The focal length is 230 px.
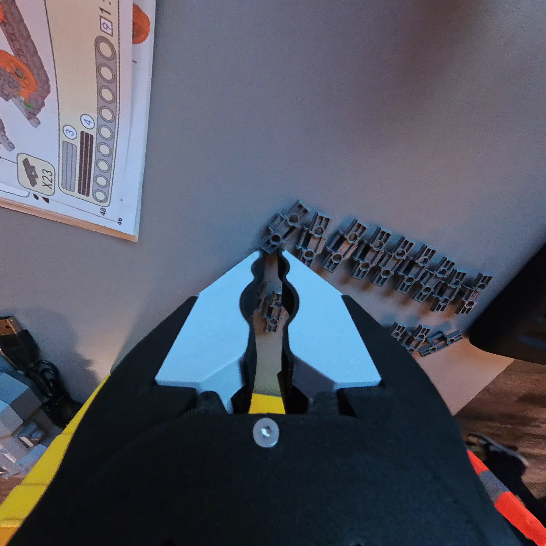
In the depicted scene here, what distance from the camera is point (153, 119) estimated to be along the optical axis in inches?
4.55

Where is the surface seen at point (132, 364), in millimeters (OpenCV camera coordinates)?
(-42, 28, 69)

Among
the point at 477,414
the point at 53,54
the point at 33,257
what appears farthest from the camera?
the point at 477,414

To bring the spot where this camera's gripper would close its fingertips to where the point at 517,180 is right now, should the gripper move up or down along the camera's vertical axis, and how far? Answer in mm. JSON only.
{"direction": "up", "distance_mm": 44}

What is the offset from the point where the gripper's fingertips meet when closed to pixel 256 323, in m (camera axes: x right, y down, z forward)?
(-0.012, 0.054, 0.029)

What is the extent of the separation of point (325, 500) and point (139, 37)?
0.166 meters

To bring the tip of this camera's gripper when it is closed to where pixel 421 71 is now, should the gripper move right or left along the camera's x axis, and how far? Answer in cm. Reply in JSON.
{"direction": "right", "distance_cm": 7.6}

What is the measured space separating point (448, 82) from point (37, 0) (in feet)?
0.602

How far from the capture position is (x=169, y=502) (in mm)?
41

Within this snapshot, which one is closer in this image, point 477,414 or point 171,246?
point 171,246

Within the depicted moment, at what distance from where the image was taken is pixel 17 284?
0.491 feet

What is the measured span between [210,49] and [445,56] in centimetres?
11.4

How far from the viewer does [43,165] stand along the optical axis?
0.118m

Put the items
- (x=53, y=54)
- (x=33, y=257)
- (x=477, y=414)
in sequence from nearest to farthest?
(x=53, y=54) < (x=33, y=257) < (x=477, y=414)

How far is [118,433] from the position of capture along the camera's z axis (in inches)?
2.11

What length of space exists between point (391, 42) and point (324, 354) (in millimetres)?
146

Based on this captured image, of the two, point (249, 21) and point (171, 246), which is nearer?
point (249, 21)

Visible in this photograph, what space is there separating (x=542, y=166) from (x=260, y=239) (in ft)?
0.598

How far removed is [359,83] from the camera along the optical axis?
116 millimetres

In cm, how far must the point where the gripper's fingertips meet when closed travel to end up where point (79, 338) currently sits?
16.2

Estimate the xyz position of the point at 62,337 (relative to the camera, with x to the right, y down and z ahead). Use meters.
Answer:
(-0.159, 0.049, 0.173)

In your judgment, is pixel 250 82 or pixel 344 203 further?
pixel 344 203

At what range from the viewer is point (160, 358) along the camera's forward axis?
0.071 meters

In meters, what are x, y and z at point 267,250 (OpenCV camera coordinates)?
(-0.004, -0.015, 0.150)

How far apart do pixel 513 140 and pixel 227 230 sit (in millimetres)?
177

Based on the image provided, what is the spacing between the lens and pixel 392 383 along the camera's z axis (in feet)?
0.208

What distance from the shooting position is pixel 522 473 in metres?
1.850
